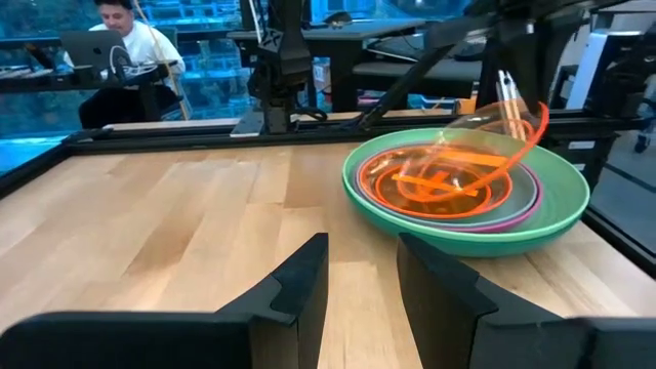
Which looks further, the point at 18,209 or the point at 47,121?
the point at 47,121

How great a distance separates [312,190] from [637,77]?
1.841ft

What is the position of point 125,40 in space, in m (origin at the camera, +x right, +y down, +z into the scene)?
(-1.184, -0.850, 1.893)

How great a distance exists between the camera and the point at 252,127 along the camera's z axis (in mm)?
585

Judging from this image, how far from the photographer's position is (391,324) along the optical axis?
0.819ft

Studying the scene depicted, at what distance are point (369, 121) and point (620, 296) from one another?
39.1 cm

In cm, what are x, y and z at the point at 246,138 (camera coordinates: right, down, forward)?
(-14.2, -8.3, 55.9)

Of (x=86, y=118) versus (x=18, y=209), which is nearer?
(x=18, y=209)

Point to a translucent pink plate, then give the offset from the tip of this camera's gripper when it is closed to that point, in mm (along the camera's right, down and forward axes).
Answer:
(503, 138), offset (207, -81, 306)

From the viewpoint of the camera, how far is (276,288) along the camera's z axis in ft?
0.221

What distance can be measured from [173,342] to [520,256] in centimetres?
33.8

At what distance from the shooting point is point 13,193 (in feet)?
1.469

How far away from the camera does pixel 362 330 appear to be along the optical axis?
0.804ft

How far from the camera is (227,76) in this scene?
3.123 m

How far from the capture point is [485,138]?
42.4 cm

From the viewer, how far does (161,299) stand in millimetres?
277

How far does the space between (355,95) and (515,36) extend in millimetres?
625

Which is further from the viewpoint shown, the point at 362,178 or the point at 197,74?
the point at 197,74

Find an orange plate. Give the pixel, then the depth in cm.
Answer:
(450, 195), 33.6 cm
